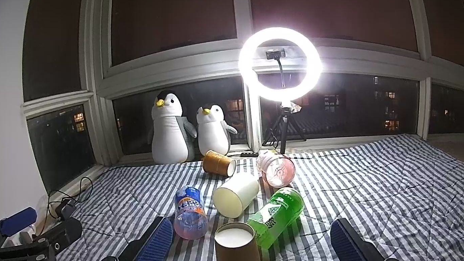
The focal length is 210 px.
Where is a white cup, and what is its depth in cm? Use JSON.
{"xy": [236, 195], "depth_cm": 41.7}
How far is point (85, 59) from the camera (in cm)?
65.8
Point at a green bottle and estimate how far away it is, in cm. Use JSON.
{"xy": [278, 217], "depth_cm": 34.8}
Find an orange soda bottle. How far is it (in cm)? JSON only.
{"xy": [190, 213], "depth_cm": 36.6}
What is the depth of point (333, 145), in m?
0.860
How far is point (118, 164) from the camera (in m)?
0.890
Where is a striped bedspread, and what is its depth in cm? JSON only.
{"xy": [401, 197], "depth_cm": 41.1}
